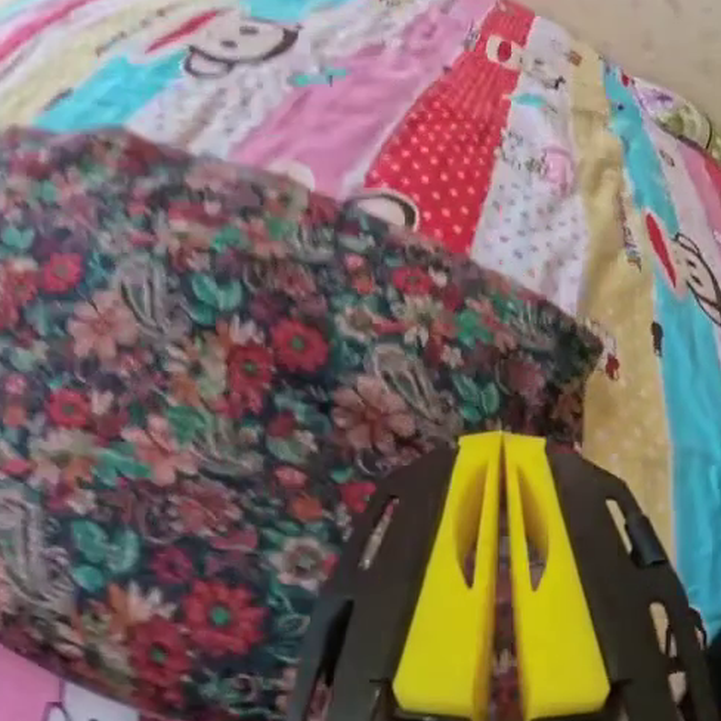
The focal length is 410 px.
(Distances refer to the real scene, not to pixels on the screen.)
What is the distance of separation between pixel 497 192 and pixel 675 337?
268 mm

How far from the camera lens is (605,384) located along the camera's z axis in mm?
324

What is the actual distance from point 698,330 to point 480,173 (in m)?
0.34

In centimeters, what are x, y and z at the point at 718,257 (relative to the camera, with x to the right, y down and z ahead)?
(62.4, -23.1, 56.5)

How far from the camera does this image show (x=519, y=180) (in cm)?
43.6

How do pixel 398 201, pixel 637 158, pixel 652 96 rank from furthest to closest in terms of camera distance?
pixel 652 96 > pixel 637 158 > pixel 398 201

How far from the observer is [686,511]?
27.4cm

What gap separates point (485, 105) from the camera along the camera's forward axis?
0.53m

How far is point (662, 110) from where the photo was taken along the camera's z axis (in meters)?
0.86

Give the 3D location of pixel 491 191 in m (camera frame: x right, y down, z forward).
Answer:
(0.124, -0.181, 0.410)

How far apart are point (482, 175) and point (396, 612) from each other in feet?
1.48

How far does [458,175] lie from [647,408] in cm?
30.4

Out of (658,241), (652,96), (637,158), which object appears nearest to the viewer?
(658,241)

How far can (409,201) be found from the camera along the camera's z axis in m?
0.37

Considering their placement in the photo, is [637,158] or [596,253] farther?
[637,158]

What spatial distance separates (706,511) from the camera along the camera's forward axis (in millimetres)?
278

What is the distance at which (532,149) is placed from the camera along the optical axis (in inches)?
19.38

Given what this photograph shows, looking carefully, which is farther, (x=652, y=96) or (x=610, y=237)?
(x=652, y=96)

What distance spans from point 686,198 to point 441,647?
95.2cm

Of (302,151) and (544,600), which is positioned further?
(302,151)

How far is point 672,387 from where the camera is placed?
351mm

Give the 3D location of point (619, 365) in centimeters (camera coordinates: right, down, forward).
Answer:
(24.3, -0.4, 34.3)

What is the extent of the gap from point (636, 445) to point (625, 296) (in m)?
0.19
